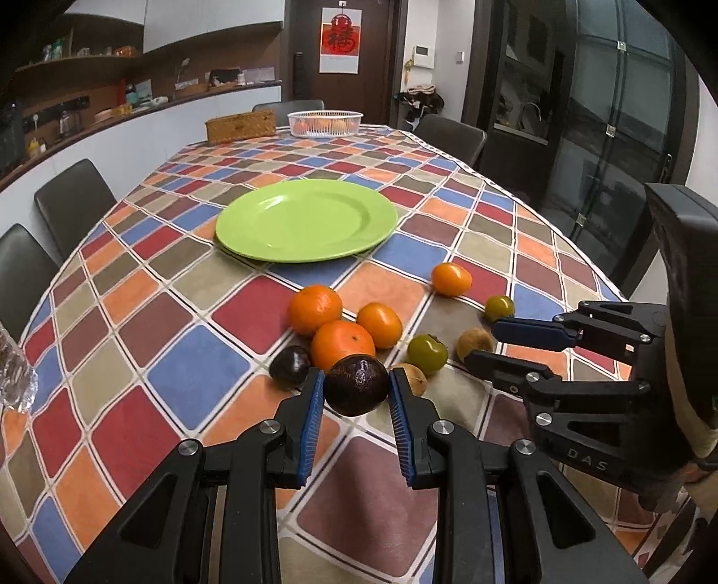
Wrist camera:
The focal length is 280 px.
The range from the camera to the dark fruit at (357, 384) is 4 in.
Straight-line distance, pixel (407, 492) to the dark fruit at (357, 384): 3 in.
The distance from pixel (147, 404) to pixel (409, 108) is 95 in.
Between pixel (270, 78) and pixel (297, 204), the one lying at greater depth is pixel (270, 78).
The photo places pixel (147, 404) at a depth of 6 in.
